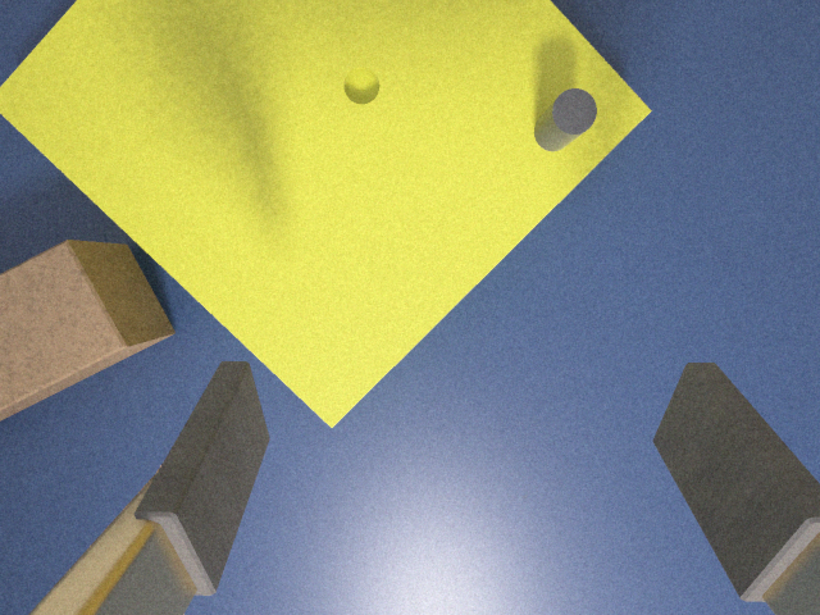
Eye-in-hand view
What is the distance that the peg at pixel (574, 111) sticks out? 18 millimeters
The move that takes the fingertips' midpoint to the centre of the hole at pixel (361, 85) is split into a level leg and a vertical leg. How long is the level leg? 91 millimeters
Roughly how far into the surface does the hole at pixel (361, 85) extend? 6 millimeters
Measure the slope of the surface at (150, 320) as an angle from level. 90°
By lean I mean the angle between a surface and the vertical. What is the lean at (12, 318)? 90°
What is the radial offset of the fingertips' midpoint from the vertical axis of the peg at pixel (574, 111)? 81 millimeters
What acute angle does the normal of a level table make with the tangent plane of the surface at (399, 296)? 90°
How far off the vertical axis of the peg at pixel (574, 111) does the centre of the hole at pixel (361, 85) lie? 63 millimeters
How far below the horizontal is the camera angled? 85°
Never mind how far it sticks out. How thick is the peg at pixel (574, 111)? 13 millimeters
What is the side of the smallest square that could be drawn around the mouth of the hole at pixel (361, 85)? 11 millimeters
